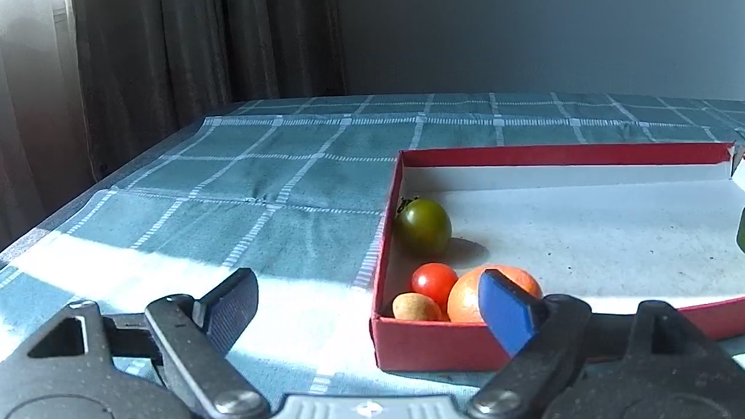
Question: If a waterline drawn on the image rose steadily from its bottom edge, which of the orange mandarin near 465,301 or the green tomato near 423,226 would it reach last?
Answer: the green tomato

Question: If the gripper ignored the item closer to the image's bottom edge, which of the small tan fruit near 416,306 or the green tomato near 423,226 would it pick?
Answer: the green tomato

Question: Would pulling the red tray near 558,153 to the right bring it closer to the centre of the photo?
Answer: no

